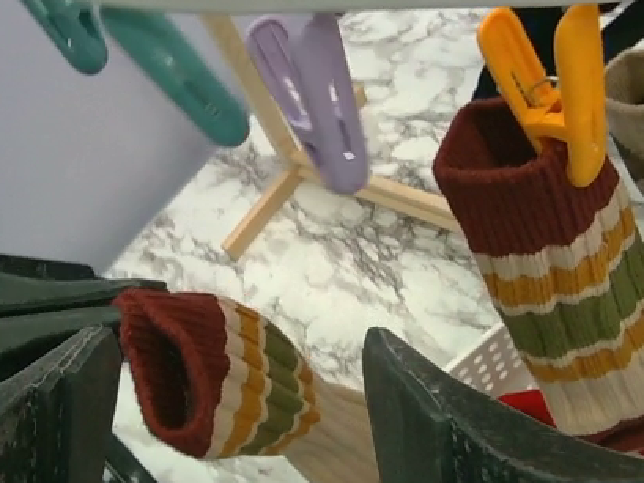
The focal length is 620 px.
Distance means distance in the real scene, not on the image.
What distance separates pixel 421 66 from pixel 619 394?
0.608 metres

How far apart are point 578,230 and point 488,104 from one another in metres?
0.054

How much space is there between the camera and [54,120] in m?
0.717

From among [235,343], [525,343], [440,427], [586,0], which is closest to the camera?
[440,427]

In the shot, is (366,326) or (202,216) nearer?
(366,326)

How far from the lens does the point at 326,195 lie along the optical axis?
2.395ft

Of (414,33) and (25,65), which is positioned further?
(414,33)

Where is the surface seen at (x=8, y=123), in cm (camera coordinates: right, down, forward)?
(-35.8, -13.6, 67.6)

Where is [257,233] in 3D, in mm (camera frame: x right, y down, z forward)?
(-77, -9, 729)

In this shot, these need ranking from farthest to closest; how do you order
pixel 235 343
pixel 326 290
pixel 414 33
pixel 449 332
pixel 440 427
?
pixel 414 33
pixel 326 290
pixel 449 332
pixel 235 343
pixel 440 427

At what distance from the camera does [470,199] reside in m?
0.205

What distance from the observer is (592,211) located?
7.86 inches

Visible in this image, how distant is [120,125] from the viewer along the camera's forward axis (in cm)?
78.5

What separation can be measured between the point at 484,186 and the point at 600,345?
93 mm

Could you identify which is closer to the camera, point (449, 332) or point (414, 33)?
point (449, 332)

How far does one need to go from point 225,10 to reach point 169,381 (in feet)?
0.370

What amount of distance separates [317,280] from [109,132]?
0.344 metres

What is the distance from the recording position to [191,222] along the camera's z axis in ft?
2.579

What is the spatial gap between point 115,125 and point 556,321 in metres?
0.674

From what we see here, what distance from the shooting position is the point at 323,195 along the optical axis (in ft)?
2.401

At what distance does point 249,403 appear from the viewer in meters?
0.205

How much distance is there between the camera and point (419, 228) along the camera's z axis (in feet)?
2.149

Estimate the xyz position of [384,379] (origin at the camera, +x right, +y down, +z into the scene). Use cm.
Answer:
(1.2, 2.6, 11.7)
